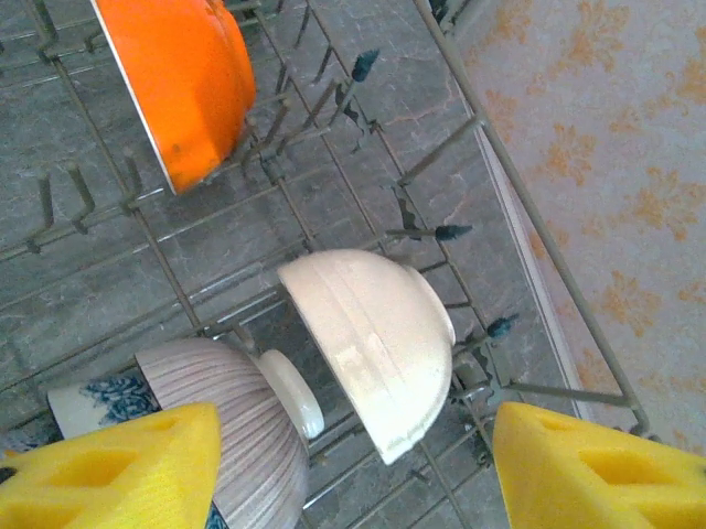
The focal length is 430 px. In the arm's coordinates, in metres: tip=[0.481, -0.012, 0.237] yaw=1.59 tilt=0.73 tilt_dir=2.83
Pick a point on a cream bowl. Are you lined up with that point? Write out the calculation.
Cream bowl: pixel (375, 342)
Where the gripper would land, going straight down: (291, 390)
Offset right in the image ~ 0.030 m
Offset up in the image ~ 0.021 m
Image right, in the arm's axes = (cos(yaw), sin(yaw)) = (cos(1.59), sin(1.59)) = (-0.019, 1.000)
Image up, in the arm's axes = (-sin(yaw), cos(yaw)) = (-1.000, -0.019)
Move = offset right * image right + offset up * image up = 0.030 * (-0.019, 1.000) + 0.021 * (-1.000, -0.019) = (-0.022, 0.030) m
Target = tip + move = (0.481, -0.012) + (-0.022, 0.030) = (0.459, 0.018) m
Length of the move = sqrt((-0.022)**2 + 0.030**2) = 0.037 m
Lined up (within 0.02 m)? 0.037 >= 0.02, so no
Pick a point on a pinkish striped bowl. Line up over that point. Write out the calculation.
Pinkish striped bowl: pixel (237, 434)
Where the gripper would land, going straight down: (291, 390)
Offset right in the image ~ -0.023 m
Offset up in the image ~ -0.015 m
Image right, in the arm's axes = (cos(yaw), sin(yaw)) = (cos(1.59), sin(1.59)) = (-0.019, 1.000)
Image up, in the arm's axes = (-sin(yaw), cos(yaw)) = (-1.000, -0.019)
Move = offset right * image right + offset up * image up = -0.023 * (-0.019, 1.000) + (-0.015) * (-1.000, -0.019) = (0.015, -0.023) m
Target = tip + move = (0.481, -0.012) + (0.015, -0.023) = (0.496, -0.035) m
Length of the move = sqrt(0.015**2 + (-0.023)**2) = 0.027 m
Lined up before moving (within 0.02 m)? 0.027 >= 0.02, so no
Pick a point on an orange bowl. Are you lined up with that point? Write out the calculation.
Orange bowl: pixel (186, 77)
Where the gripper would land, going straight down: (291, 390)
Offset right in the image ~ -0.054 m
Offset up in the image ~ 0.129 m
Image right, in the arm's axes = (cos(yaw), sin(yaw)) = (cos(1.59), sin(1.59)) = (-0.019, 1.000)
Image up, in the arm's axes = (-sin(yaw), cos(yaw)) = (-1.000, -0.019)
Move = offset right * image right + offset up * image up = -0.054 * (-0.019, 1.000) + 0.129 * (-1.000, -0.019) = (-0.128, -0.056) m
Target = tip + move = (0.481, -0.012) + (-0.128, -0.056) = (0.353, -0.068) m
Length of the move = sqrt((-0.128)**2 + (-0.056)**2) = 0.140 m
Lined up (within 0.02 m)? 0.140 >= 0.02, so no
